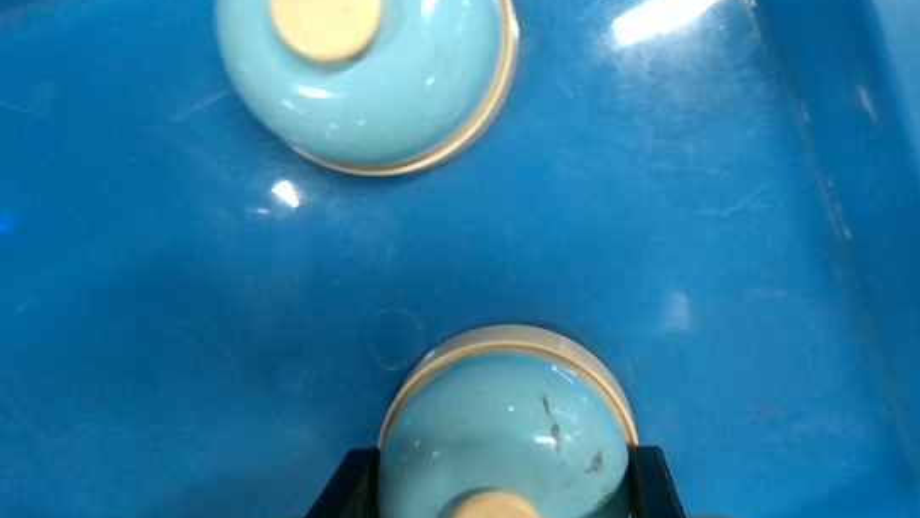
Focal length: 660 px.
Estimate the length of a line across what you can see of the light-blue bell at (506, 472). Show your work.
Real span ≈ 5.2 cm
Edge pixels: (381, 462), (623, 482)
Span in pixels = √((623 − 381)² + (482 − 462)²) = 243 px
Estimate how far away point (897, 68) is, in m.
0.13
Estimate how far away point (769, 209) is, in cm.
16.3
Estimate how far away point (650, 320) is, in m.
0.17
